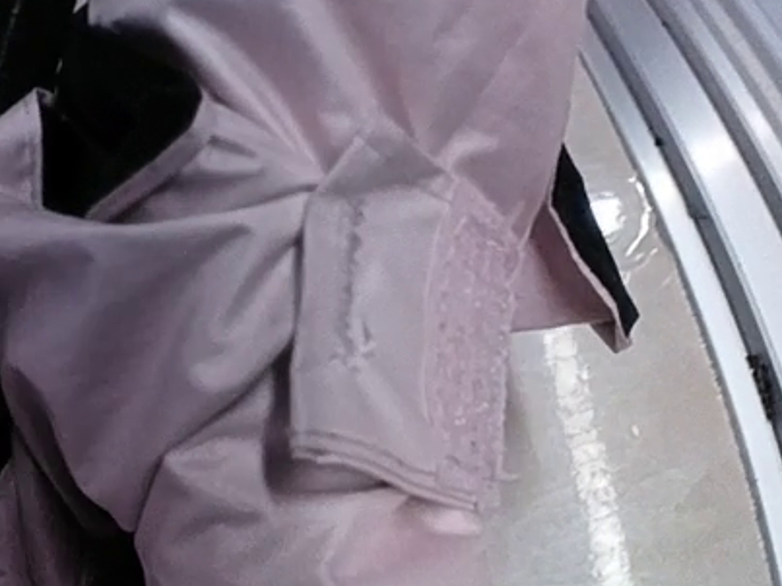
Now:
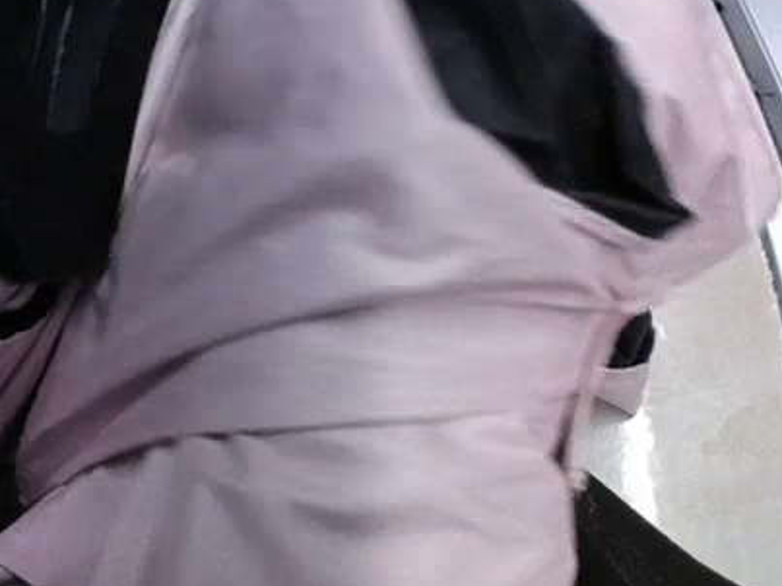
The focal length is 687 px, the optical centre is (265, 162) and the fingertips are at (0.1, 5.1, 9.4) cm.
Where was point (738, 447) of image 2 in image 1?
[701, 505]
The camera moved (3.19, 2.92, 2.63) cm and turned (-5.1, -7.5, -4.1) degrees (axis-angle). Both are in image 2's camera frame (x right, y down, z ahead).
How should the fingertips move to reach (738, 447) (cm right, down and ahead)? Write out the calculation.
Match in image 1: (701, 505)
Lens distortion: too large to triangulate
Depth by eye: about 9.7 cm
Right of the camera: about 8.6 cm
Down from the camera: about 5.2 cm
From the fingertips = (right, down, depth) - fingertips = (8.6, 5.2, 9.7) - (0.1, 5.1, 9.4) = (8.5, 0.1, 0.3) cm
Would the fingertips close on that exact spot? no
